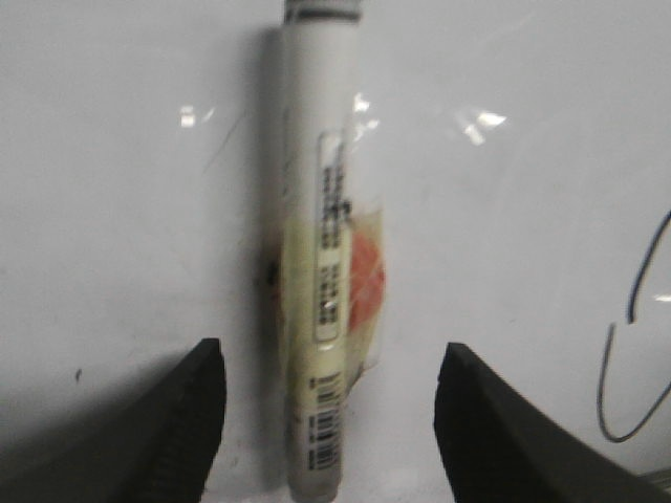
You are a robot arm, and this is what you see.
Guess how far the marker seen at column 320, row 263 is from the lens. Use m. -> Approximately 0.112 m.
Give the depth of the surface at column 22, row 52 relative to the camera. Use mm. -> Approximately 103 mm.
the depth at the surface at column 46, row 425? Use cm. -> Approximately 12.7 cm.
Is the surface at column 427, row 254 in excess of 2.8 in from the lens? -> Yes.
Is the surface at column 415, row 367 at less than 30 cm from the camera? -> Yes.
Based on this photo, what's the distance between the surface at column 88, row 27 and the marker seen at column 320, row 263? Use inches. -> Approximately 2.6 in.
